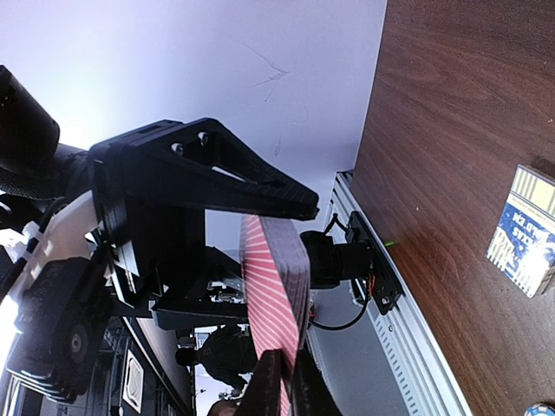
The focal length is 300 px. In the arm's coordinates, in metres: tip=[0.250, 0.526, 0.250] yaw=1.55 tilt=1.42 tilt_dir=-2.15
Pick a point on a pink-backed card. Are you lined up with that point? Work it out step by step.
Pink-backed card: pixel (274, 257)
Where the gripper would land, going straight down: (286, 363)
Gap right in the picture ≈ 0.000 m
Gap up in the picture ≈ 0.038 m
Picture right, in the arm's axes = (cos(yaw), sin(yaw)) = (cos(1.55), sin(1.55)) = (0.021, 1.000)
Picture up, in the arm's axes = (-sin(yaw), cos(yaw)) = (-1.000, 0.021)
Move = gap right × picture right + gap up × picture up = 0.000 × (0.021, 1.000) + 0.038 × (-1.000, 0.021) = (-0.038, 0.001) m
Target = tip + move = (0.250, 0.526) + (-0.038, 0.001) = (0.212, 0.527) m
Length of the move = √((-0.038)² + 0.001²) = 0.038 m
Lined up (within 0.02 m)? 0.038 ≥ 0.02, so no
